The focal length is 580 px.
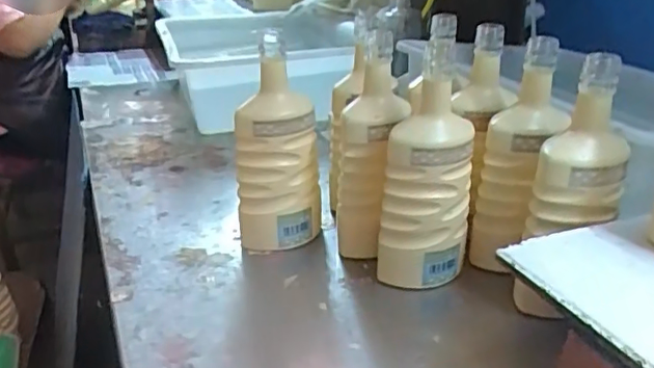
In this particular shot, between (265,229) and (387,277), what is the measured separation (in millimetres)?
160

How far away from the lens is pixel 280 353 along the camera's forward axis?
1.836 feet

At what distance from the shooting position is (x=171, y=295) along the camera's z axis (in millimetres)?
628

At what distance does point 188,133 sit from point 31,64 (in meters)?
0.485

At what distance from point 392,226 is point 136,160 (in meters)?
0.492

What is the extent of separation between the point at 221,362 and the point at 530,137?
0.373 m

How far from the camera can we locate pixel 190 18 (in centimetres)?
110.1

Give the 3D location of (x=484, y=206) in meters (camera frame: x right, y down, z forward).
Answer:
(0.178, 0.025, 0.658)

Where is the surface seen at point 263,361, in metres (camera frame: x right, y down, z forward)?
(-0.060, 0.168, 0.550)

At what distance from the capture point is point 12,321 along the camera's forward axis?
1.255 meters

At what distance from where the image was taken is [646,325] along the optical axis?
0.428 meters

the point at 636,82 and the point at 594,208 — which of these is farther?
the point at 636,82

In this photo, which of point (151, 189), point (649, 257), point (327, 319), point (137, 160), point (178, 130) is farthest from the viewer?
point (178, 130)

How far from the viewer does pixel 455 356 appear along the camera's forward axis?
0.557m

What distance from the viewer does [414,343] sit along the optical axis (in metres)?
0.571

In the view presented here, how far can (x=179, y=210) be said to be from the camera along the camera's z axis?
795 millimetres

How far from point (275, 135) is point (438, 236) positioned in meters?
0.208

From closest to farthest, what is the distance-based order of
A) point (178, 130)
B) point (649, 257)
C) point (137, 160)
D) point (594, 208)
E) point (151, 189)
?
point (649, 257), point (594, 208), point (151, 189), point (137, 160), point (178, 130)

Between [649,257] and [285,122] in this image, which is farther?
[285,122]

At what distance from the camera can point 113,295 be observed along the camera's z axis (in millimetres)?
618

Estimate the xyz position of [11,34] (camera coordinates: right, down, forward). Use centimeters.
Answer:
(-65.1, -30.8, 120.0)

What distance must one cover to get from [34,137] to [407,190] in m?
1.095

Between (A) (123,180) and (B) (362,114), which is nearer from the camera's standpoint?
(B) (362,114)
